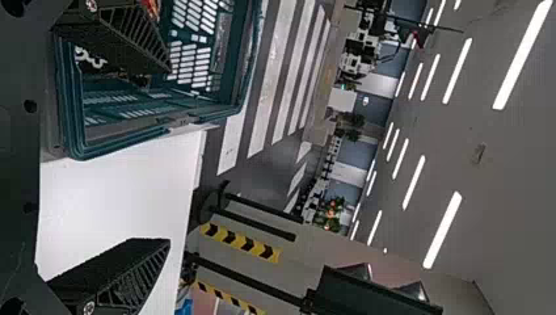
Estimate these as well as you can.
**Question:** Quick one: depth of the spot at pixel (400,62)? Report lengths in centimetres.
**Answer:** Roughly 1356.7 centimetres from the viewpoint.

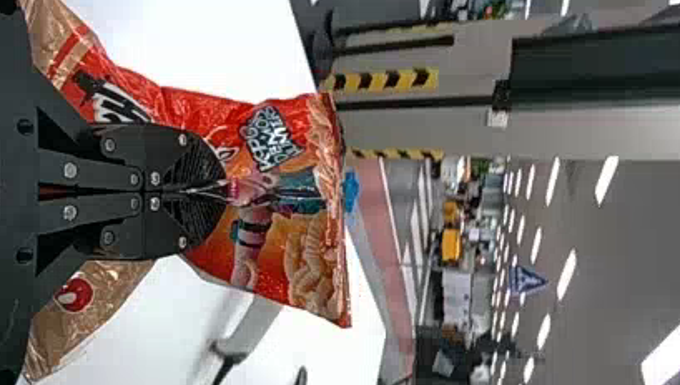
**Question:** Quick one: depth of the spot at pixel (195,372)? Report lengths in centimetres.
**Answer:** Roughly 43.1 centimetres from the viewpoint.

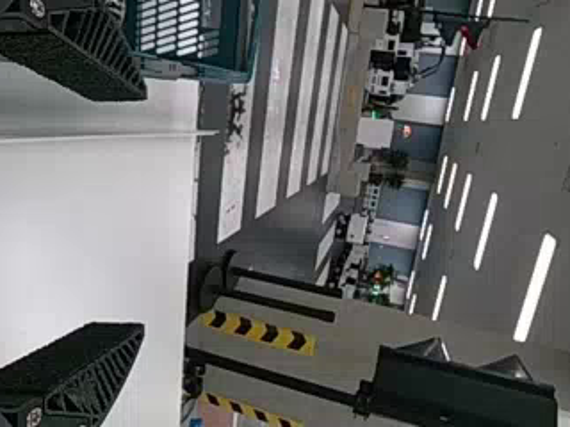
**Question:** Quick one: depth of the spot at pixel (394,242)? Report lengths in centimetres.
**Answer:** Roughly 1276.9 centimetres from the viewpoint.

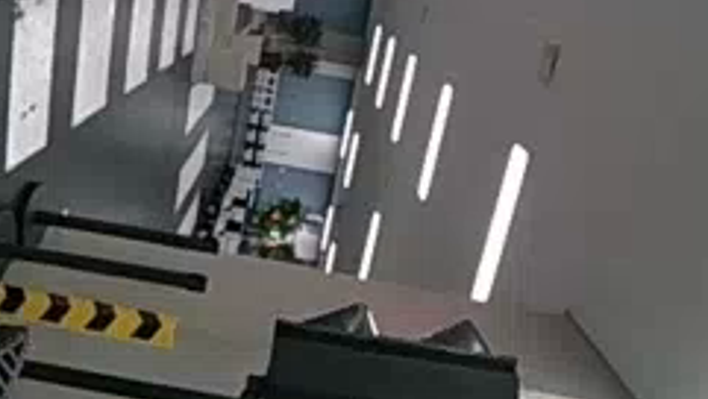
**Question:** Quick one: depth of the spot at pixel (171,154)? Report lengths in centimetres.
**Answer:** Roughly 608.4 centimetres from the viewpoint.

